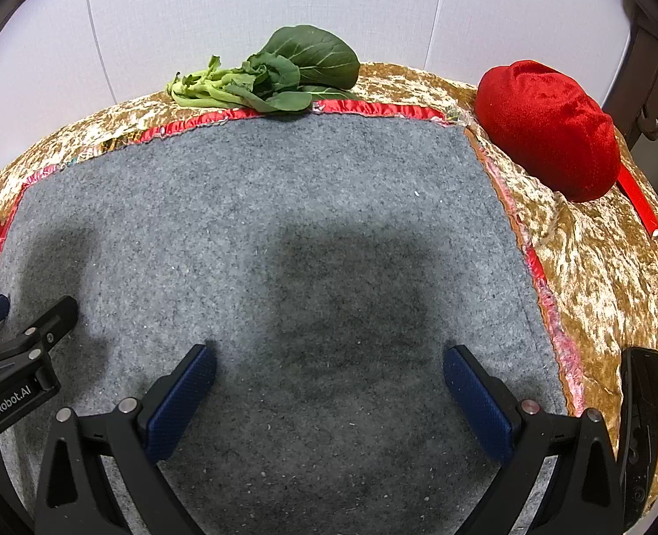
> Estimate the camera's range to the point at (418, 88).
Approx. 22 cm.
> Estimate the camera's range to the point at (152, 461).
Approx. 4 cm.
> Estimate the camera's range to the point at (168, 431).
Approx. 6 cm.
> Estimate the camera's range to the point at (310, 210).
Approx. 13 cm.
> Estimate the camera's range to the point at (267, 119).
Approx. 15 cm.
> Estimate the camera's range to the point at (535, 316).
Approx. 10 cm.
